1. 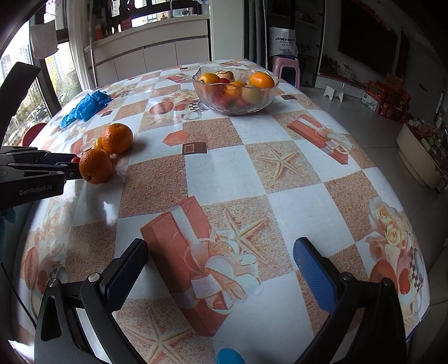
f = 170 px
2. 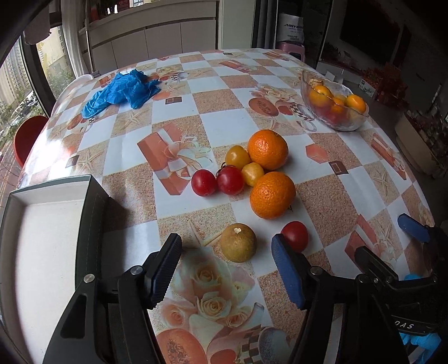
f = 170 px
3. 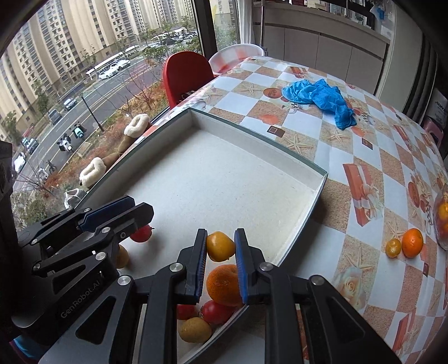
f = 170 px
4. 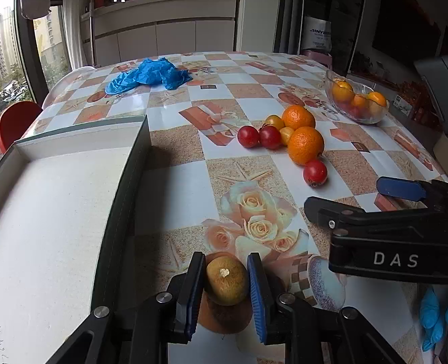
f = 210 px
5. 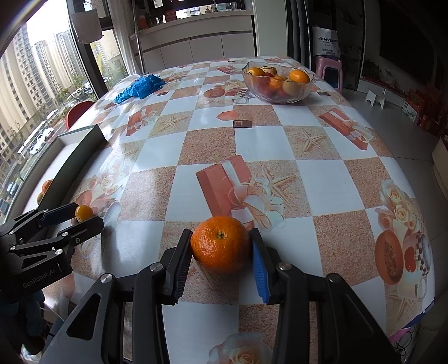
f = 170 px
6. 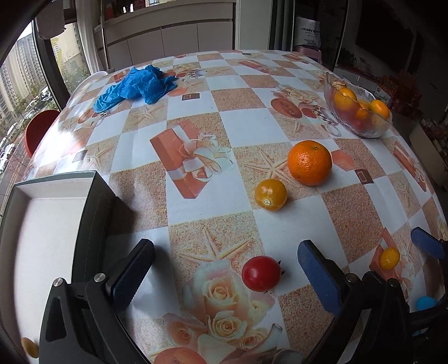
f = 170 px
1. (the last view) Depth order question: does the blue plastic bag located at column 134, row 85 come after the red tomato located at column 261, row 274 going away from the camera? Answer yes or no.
yes
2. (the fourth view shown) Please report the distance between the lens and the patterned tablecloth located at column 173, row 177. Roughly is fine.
about 17cm
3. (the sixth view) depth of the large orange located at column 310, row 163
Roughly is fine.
about 12cm
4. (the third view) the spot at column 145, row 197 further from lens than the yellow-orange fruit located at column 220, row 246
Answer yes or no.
yes
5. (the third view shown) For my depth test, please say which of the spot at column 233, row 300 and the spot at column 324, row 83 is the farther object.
the spot at column 324, row 83
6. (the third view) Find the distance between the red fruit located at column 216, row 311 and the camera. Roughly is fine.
about 11cm
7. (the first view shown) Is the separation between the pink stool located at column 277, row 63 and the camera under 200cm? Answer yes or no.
yes
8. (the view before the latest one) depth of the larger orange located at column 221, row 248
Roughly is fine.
about 9cm
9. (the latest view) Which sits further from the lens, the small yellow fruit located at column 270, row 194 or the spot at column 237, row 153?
the spot at column 237, row 153
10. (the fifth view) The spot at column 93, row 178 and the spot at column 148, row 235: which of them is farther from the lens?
the spot at column 93, row 178
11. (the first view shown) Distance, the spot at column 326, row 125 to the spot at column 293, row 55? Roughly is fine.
about 163cm
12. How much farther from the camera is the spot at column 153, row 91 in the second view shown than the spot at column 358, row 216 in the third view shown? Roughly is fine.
9cm
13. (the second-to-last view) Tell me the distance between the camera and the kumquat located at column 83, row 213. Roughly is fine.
about 14cm
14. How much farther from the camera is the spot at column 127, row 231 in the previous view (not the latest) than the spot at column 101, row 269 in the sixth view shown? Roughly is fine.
4cm
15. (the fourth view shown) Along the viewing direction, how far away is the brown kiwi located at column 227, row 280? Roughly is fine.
about 9cm
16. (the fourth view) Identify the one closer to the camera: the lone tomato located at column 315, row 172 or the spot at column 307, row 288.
the spot at column 307, row 288
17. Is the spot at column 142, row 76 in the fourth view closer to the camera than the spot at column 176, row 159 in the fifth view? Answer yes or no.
no
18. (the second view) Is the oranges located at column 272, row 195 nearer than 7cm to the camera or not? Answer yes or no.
no
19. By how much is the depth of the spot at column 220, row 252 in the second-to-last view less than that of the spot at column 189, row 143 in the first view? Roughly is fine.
9cm
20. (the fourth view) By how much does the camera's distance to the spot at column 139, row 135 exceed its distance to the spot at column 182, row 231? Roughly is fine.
about 2cm
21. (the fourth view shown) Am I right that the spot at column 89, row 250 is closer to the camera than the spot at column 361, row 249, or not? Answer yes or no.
no
